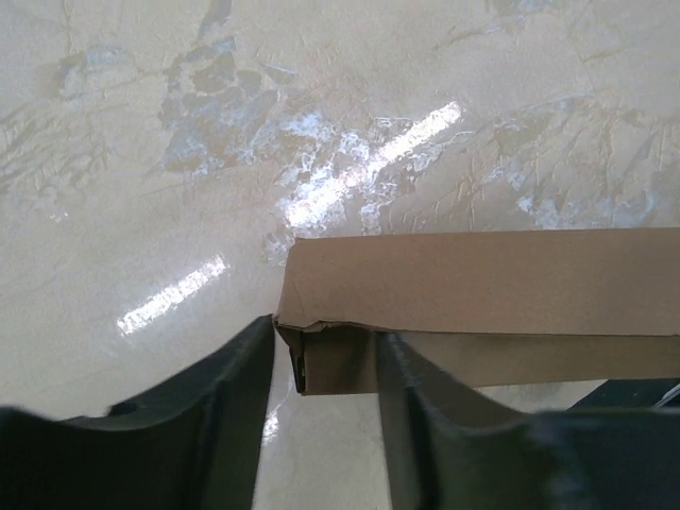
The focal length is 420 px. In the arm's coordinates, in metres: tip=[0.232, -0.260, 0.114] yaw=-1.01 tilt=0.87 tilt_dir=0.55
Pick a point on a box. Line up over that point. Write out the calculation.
Box: pixel (565, 305)
Spot straight below the gripper: (323, 326)
Offset right in the picture ~ 0.084 m
Offset up in the picture ~ 0.008 m
Picture right, in the arm's axes = (cos(yaw), sin(yaw)) = (cos(-1.01), sin(-1.01)) = (0.532, -0.847)
Picture up, in the arm's axes = (-sin(yaw), cos(yaw)) = (0.847, 0.532)
Move = offset right * picture right + offset up * picture up = 0.084 * (0.532, -0.847) + 0.008 * (0.847, 0.532) = (0.051, -0.067) m
Target = tip + move = (0.232, -0.260) + (0.051, -0.067) = (0.283, -0.327) m
Length of the move = sqrt(0.051**2 + (-0.067)**2) = 0.084 m
Lined up to begin with (within 0.02 m)? 0.084 >= 0.02, so no
